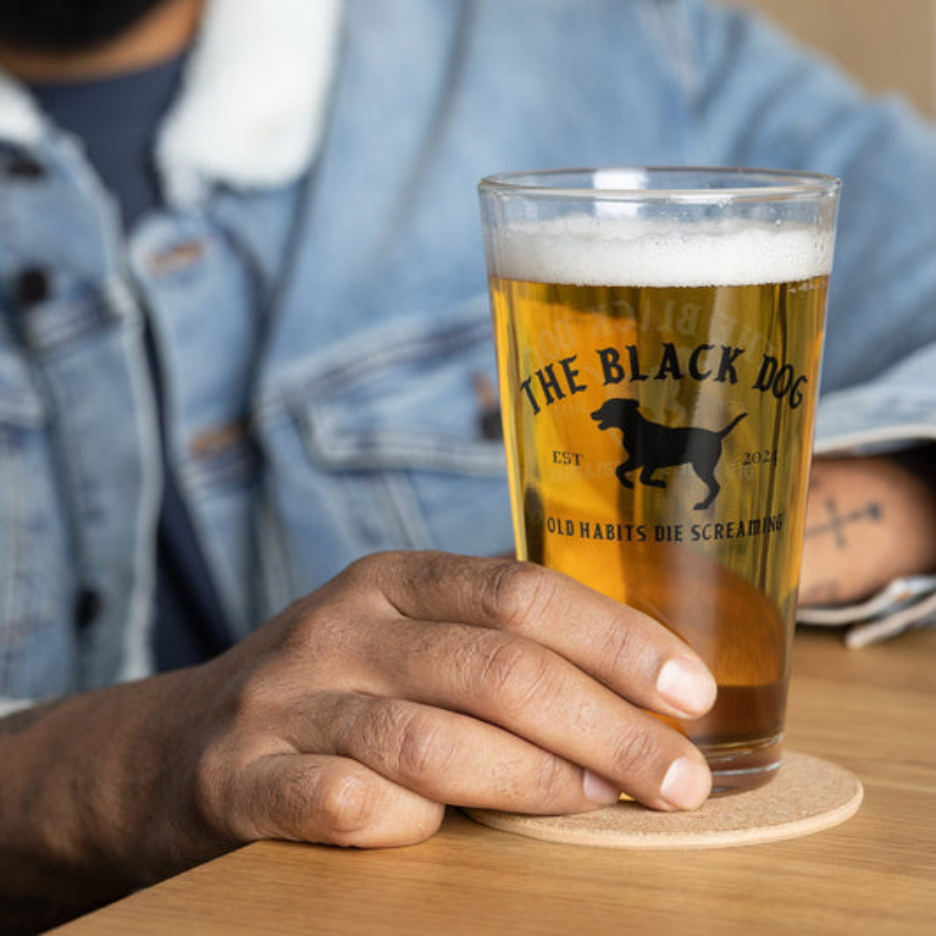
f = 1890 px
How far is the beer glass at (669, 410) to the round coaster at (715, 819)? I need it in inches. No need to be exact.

around 4 inches

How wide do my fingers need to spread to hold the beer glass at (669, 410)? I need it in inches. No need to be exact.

around 3 inches

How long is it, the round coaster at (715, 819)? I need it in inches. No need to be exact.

around 4 inches

